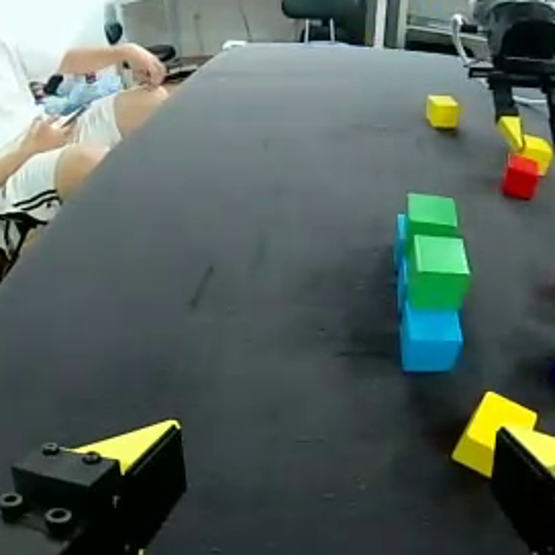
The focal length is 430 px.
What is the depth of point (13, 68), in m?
0.887
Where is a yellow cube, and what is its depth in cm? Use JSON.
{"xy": [441, 109], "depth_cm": 46.9}
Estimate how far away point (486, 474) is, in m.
0.198
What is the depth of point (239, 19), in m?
2.545
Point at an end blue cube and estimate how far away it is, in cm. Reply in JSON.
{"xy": [427, 333], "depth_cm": 23.1}
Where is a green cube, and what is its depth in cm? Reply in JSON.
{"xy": [435, 262], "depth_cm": 23.0}
